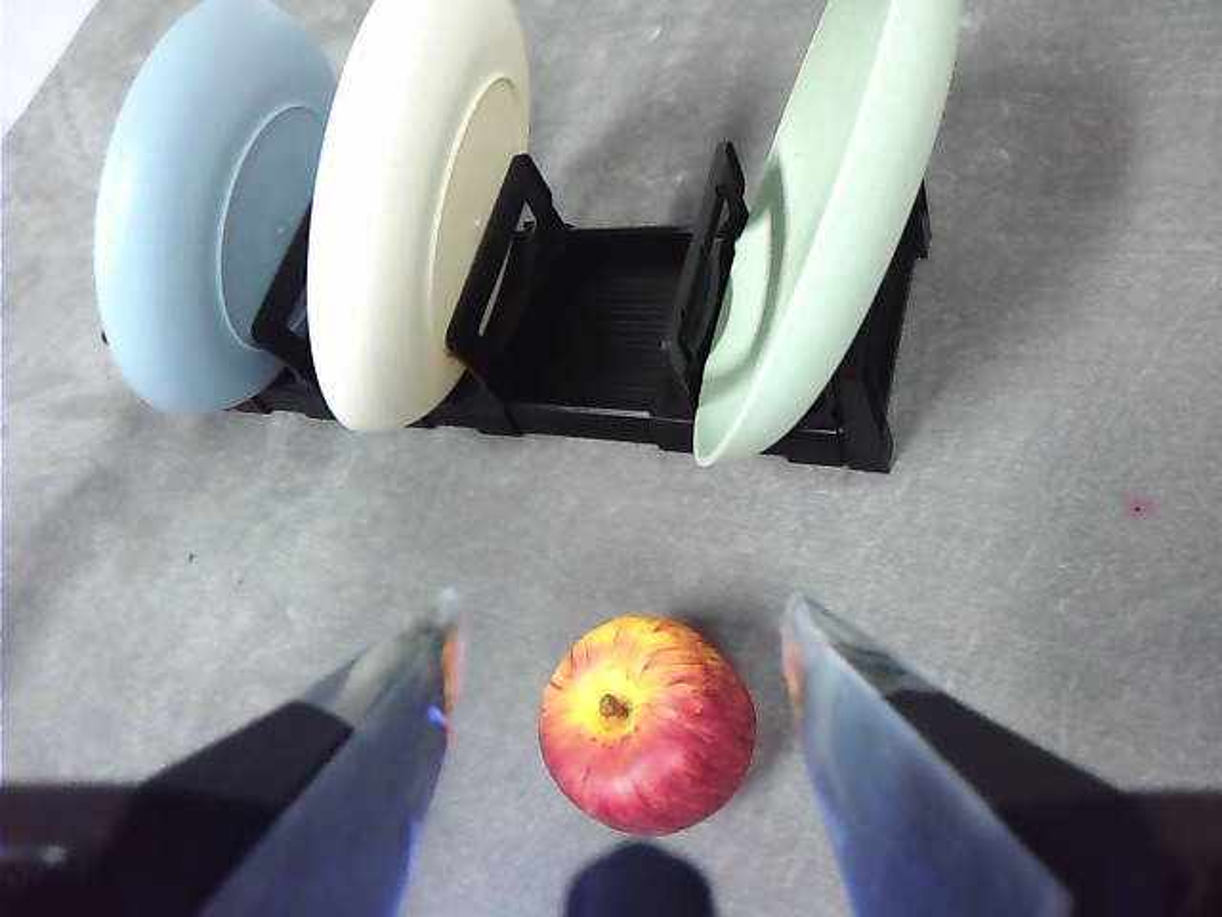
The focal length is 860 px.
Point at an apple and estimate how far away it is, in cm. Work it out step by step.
Location: (646, 725)
Endpoints: (569, 649), (724, 804)
Span in pixels = sqrt((724 - 569)**2 + (804 - 649)**2) = 219 px
Physical span ~ 7.2 cm
Distance from the camera = focal length * physical span / span in pixels = 860 * 7.2 / 219 = 28.3 cm
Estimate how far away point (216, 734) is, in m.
0.414
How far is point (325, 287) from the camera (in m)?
0.288
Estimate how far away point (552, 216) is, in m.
0.441
